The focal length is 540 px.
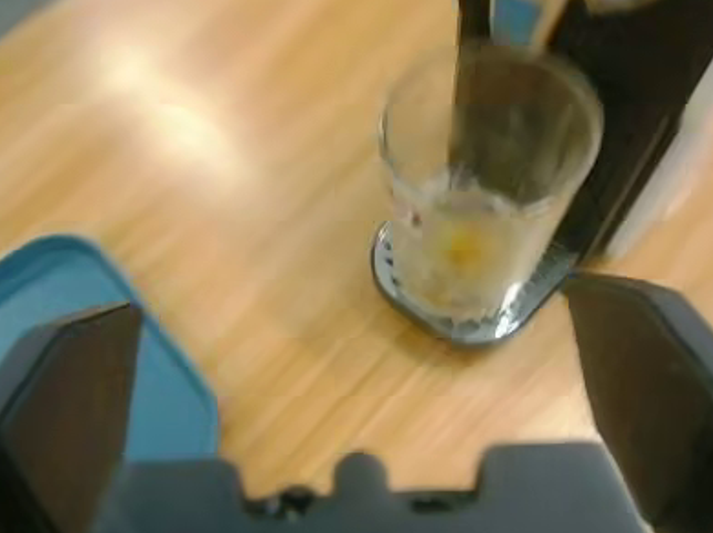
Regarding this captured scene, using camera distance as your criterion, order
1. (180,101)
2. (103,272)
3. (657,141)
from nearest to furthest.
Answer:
(657,141) → (103,272) → (180,101)

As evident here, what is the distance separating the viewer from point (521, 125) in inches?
8.86

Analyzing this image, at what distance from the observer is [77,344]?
9.2 cm

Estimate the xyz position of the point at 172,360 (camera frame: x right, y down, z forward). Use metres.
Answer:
(-0.094, 0.048, 0.270)

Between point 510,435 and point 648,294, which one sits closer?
point 648,294

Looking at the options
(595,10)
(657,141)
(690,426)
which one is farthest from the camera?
(657,141)

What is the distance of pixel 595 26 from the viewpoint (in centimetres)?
18.5

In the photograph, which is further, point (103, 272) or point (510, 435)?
point (103, 272)

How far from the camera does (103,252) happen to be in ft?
0.972

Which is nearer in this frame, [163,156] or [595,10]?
[595,10]

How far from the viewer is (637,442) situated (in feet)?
0.290

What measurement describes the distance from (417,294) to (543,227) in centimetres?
6.4

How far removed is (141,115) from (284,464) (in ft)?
0.791

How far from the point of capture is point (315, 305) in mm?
284

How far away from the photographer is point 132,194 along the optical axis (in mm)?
327

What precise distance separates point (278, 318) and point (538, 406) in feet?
0.445

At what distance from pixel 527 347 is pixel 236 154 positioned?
0.664 feet

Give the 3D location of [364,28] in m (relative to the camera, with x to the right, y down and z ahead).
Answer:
(0.005, -0.155, 0.382)

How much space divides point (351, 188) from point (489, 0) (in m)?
0.135

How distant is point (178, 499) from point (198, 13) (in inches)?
16.13

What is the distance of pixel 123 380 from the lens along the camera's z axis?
0.105 meters

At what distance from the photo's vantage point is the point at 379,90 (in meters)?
0.354

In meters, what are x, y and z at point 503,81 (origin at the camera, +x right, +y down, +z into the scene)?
(0.055, -0.068, 0.216)
